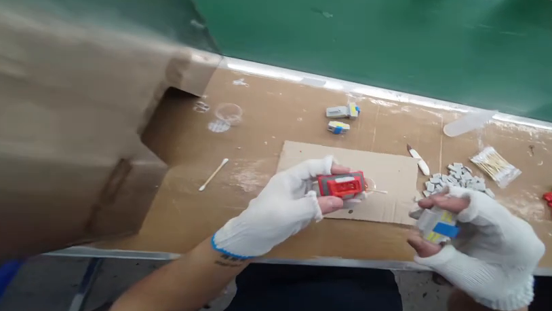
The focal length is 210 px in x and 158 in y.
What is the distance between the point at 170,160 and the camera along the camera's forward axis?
0.388 metres

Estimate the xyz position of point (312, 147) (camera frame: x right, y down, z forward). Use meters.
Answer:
(0.061, -0.018, 0.359)

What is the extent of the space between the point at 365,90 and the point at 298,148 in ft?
0.668

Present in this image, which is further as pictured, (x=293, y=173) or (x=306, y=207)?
(x=293, y=173)

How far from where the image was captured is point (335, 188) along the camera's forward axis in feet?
0.650

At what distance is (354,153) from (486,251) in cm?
25.7

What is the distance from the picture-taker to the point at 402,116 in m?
0.364

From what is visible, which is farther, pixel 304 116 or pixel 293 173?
pixel 304 116

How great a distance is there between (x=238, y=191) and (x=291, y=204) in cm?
17.6

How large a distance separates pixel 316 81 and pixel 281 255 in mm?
401

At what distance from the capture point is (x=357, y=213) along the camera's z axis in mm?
316

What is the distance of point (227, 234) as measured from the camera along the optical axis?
226 mm

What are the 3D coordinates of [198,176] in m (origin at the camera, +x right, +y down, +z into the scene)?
(-0.108, 0.042, 0.369)

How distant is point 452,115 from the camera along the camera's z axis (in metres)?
0.355

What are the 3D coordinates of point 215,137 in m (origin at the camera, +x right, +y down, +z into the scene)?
(-0.089, -0.037, 0.387)

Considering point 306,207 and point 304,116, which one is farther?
point 304,116

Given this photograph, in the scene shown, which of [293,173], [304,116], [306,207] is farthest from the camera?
[304,116]

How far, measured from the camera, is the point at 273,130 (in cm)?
38.2

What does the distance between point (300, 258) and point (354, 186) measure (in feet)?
0.674

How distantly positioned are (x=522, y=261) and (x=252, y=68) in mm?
496

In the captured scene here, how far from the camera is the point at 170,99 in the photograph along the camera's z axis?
0.420 metres

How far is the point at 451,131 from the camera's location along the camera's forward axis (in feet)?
1.122

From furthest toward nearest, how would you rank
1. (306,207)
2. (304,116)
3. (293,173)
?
(304,116), (293,173), (306,207)
